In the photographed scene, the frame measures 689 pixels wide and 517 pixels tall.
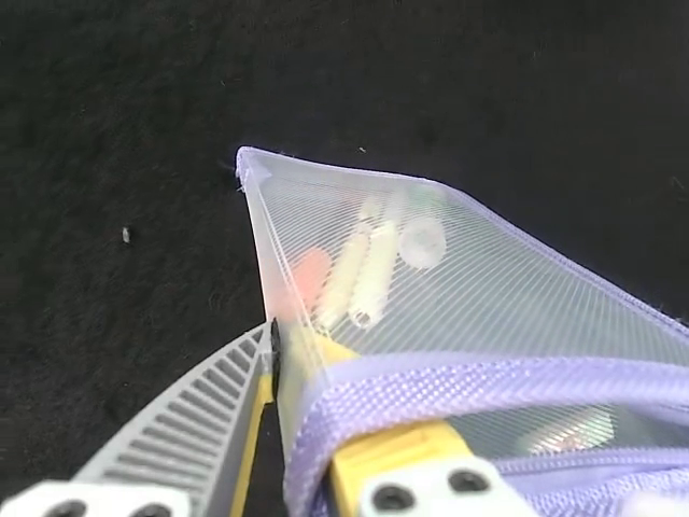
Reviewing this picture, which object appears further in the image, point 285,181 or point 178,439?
point 285,181

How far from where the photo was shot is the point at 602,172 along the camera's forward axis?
1.052 ft

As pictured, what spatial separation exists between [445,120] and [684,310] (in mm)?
209

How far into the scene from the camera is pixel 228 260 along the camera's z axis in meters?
0.271

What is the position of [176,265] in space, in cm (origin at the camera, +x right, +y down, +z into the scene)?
(-8.4, 0.7, 26.5)

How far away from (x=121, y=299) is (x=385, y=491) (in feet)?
0.726

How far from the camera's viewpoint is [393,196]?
27.6cm

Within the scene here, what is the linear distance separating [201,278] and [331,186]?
8.7 centimetres

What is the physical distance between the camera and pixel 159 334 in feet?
0.861

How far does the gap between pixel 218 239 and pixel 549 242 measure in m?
0.205

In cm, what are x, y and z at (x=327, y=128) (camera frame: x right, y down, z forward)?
(-0.2, -7.2, 28.4)

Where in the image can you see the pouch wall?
[463, 292]

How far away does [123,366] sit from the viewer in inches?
10.18

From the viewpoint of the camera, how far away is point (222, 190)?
27.1 cm

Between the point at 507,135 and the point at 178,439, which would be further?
the point at 507,135

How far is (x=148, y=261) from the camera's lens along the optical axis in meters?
0.262

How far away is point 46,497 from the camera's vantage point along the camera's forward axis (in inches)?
2.73
